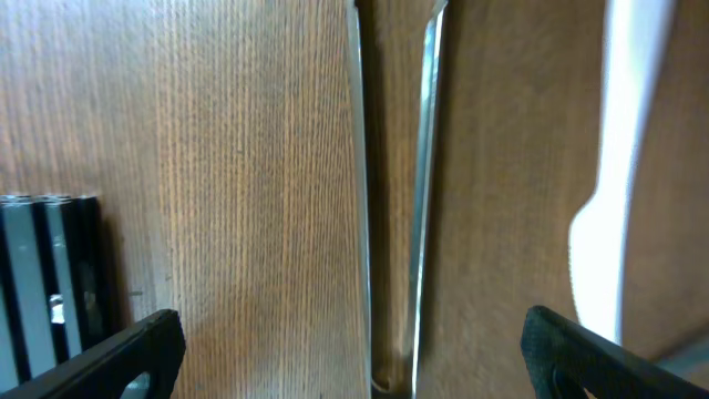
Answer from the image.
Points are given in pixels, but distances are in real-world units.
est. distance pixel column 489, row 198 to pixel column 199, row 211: 5.4 inches
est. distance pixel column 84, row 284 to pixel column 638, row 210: 10.2 inches
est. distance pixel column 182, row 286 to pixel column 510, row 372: 6.7 inches
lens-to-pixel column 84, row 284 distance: 6.6 inches
